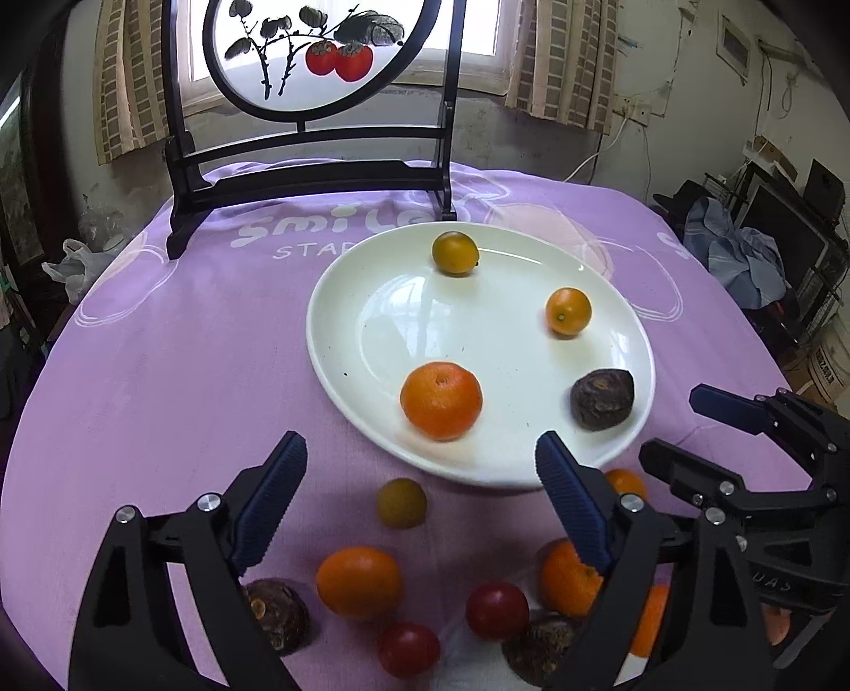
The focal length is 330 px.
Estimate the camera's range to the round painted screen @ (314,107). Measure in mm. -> 274mm
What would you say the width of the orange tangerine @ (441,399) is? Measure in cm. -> 4.3cm
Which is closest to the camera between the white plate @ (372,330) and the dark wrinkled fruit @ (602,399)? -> the dark wrinkled fruit
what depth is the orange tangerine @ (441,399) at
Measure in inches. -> 6.4in
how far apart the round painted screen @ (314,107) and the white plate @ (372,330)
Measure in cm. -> 27.0cm
